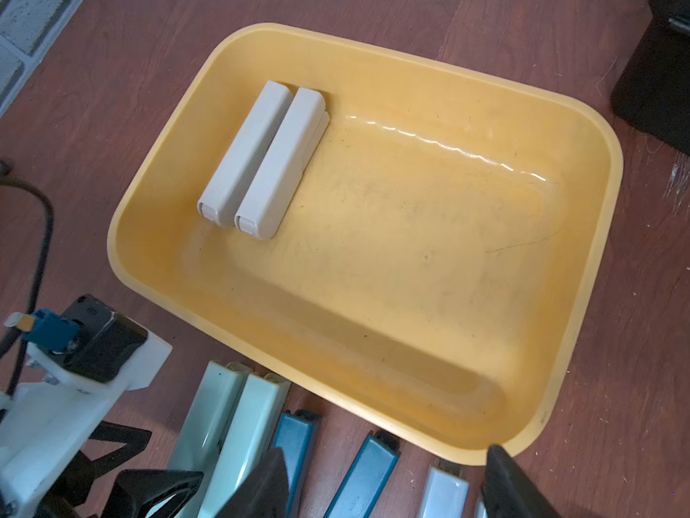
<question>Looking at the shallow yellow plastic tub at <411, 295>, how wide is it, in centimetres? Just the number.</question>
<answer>25</answer>
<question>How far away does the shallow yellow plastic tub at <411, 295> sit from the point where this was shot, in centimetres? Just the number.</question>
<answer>29</answer>
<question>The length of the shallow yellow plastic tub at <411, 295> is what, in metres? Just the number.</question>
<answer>0.36</answer>
